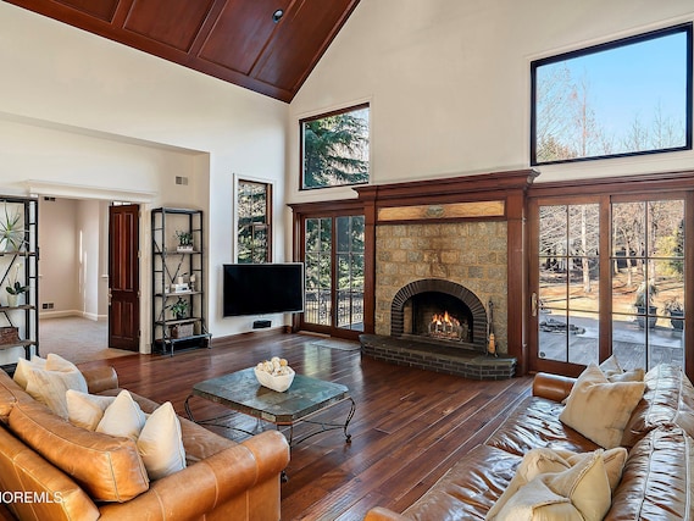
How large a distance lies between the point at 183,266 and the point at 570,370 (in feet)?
19.0

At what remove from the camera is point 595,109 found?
213 inches

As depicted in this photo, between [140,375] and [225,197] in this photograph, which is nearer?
[140,375]

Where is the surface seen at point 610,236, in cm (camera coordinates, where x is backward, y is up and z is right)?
(-525, 29, 309)

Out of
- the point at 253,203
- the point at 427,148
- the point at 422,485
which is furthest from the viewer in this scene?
the point at 253,203

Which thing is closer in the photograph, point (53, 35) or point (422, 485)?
point (422, 485)

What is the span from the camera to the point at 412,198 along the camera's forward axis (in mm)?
6464

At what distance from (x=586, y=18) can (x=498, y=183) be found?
2158 millimetres

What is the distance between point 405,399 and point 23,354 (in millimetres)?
4659

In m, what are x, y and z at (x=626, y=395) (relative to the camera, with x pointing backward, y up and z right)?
(-2.61, -0.79, 1.63)

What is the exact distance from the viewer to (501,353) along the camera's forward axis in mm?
5672

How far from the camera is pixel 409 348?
593 centimetres

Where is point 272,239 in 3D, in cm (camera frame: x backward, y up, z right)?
(-804, 38, -138)

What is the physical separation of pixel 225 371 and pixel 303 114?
16.1 feet

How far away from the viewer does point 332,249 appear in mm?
7804

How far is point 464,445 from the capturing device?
3.52 m

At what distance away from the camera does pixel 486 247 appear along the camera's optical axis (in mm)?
5823

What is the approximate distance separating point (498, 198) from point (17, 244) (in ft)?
19.5

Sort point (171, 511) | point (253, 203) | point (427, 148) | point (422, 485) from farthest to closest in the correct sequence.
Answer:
point (253, 203) > point (427, 148) > point (422, 485) > point (171, 511)

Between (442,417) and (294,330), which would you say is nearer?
(442,417)

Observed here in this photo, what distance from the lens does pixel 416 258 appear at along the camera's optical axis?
643cm

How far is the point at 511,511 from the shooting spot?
133cm

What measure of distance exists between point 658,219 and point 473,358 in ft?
8.46
